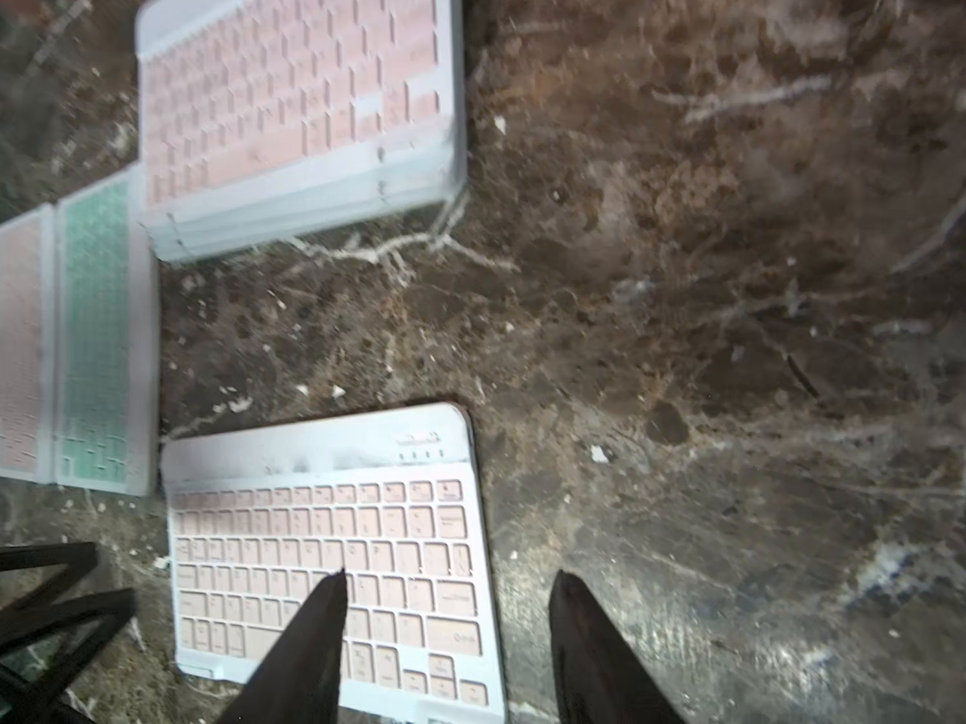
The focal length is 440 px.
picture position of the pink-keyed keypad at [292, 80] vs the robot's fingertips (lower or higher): Higher.
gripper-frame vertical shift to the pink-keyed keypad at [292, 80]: Up by 10.3 centimeters.
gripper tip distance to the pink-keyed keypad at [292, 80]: 25.5 centimeters.
